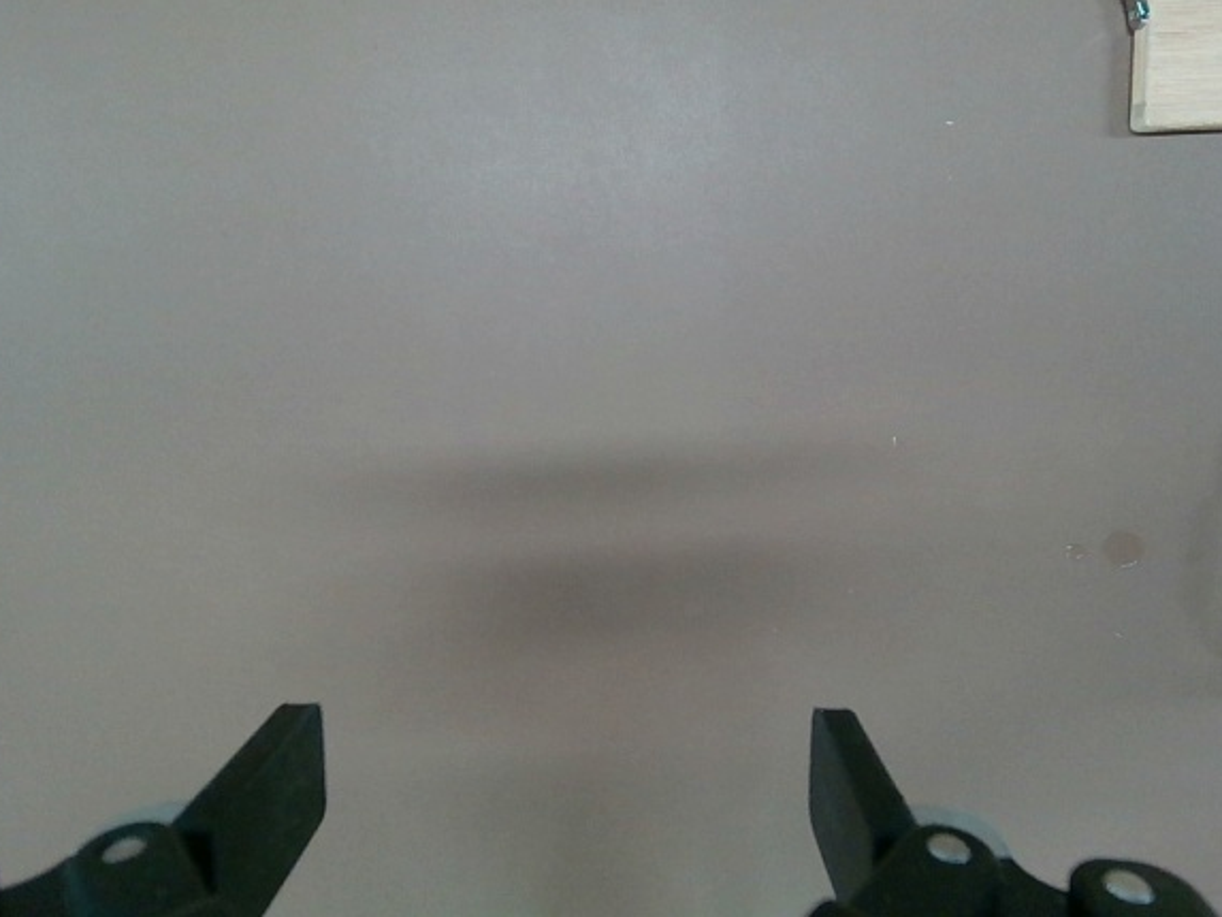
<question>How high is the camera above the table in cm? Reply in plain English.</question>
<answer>It's 53.0cm up.</answer>
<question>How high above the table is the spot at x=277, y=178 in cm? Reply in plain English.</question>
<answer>It's 0.0cm up.</answer>
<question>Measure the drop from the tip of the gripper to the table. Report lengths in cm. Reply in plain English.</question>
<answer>The tips are 37.8cm up.</answer>
